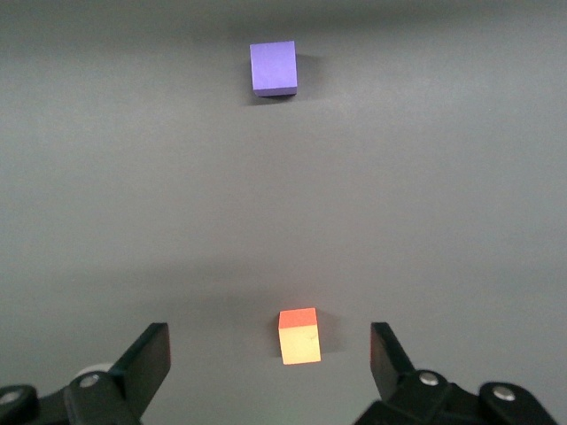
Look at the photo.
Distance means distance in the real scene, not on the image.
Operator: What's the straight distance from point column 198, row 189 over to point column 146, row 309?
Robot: Around 9.1in, point to point.
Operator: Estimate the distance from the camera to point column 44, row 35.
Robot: It's about 20.6in away.
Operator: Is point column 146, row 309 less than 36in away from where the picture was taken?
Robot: Yes
